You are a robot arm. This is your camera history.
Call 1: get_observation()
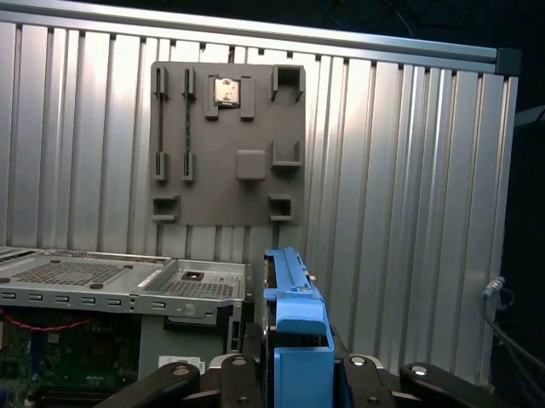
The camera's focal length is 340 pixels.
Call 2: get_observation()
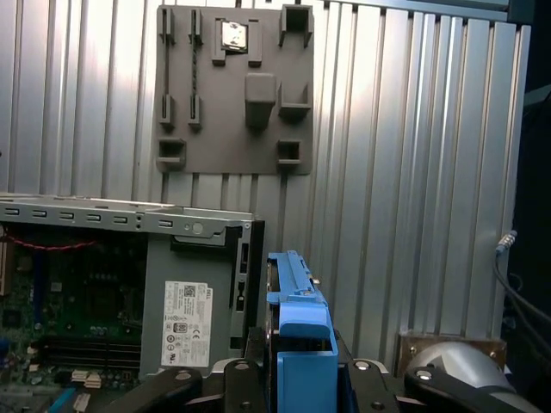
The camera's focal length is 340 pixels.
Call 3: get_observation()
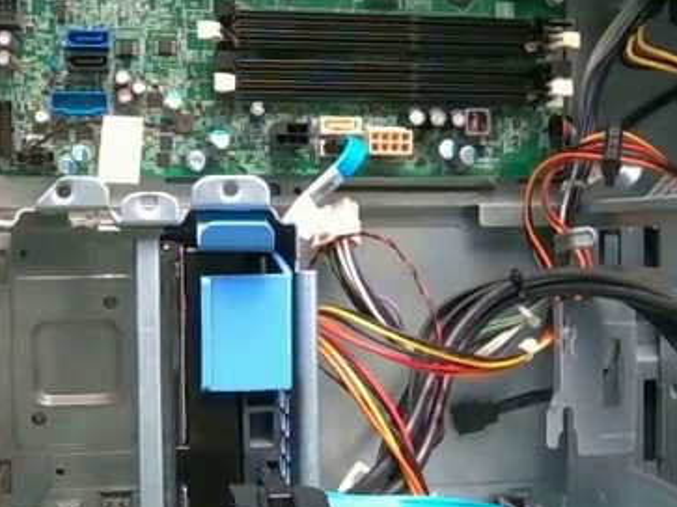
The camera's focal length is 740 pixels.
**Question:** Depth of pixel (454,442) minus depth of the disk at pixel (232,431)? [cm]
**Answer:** 17.9 cm

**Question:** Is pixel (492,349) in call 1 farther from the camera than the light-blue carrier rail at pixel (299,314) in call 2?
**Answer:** yep

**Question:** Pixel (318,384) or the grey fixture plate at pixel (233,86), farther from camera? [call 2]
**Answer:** the grey fixture plate at pixel (233,86)

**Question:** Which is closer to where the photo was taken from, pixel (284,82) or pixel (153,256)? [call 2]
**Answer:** pixel (153,256)

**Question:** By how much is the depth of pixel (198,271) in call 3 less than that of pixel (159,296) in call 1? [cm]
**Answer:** 12.9 cm

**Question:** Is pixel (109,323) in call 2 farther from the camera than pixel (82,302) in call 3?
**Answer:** yep

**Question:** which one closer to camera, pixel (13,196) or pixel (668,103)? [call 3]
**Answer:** pixel (13,196)

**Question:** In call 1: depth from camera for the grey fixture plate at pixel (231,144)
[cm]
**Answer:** 45.0 cm

